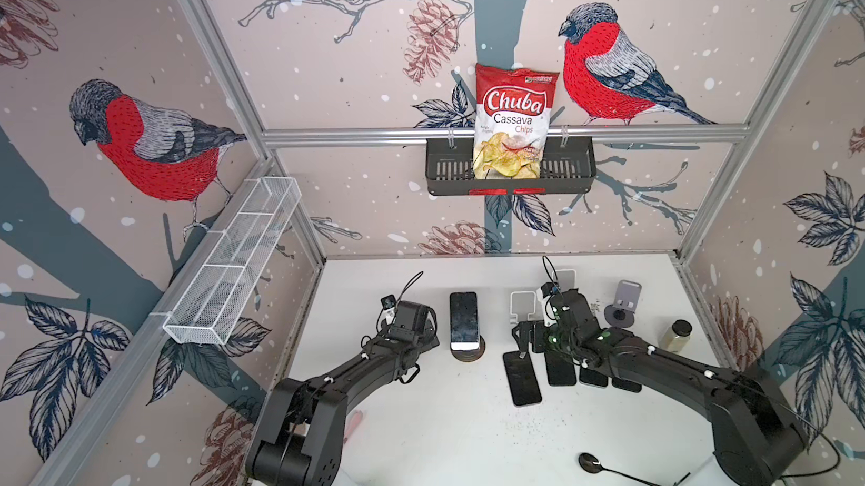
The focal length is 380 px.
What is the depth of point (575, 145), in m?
0.953
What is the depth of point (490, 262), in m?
1.260
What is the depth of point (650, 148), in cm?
103.2
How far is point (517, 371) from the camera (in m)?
0.961
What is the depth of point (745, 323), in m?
0.993
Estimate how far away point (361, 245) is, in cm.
124.4
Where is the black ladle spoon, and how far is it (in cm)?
(589, 463), 81.0 cm
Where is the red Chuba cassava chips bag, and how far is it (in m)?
(511, 106), 0.844 m
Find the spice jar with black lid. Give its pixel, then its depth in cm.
(675, 338), 94.1 cm
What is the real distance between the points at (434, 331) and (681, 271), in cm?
83.9
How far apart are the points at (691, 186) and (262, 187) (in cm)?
113.4
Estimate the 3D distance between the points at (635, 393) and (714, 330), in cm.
37.2
